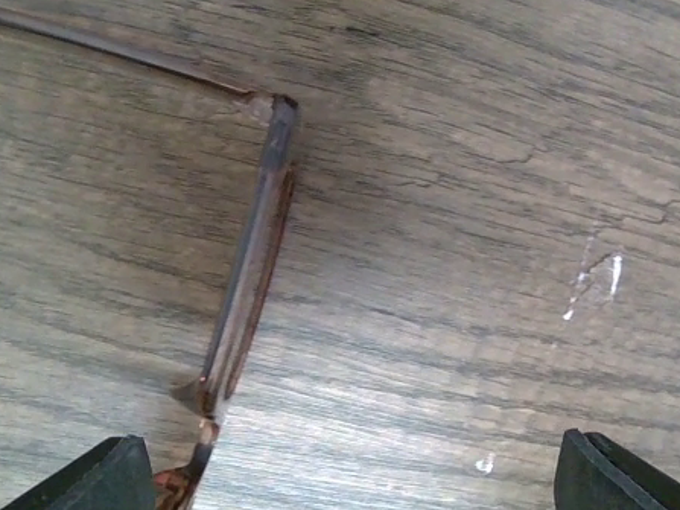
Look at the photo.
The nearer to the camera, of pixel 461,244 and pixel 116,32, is pixel 116,32.
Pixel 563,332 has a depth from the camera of 163 mm.
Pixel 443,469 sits 162 mm from the camera.
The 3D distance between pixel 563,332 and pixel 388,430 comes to 55 mm.
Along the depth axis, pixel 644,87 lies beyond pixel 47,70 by 27 mm.
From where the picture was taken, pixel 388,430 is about 157 mm away.
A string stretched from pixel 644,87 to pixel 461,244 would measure 66 mm.
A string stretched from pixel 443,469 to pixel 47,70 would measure 139 mm.
